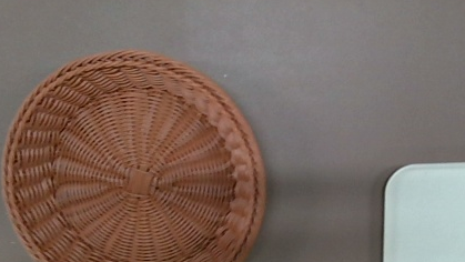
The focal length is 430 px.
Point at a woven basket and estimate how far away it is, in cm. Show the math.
Location: (135, 174)
Opposite edges: (3, 180), (264, 180)
Apparent size = 264 - 3 = 261 px
Physical size ≈ 28.9 cm
Distance = focal length × physical size / apparent size = 430 × 28.9 / 261 = 47.6 cm
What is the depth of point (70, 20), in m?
0.49
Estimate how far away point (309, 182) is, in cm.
52.6
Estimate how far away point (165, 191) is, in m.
0.52
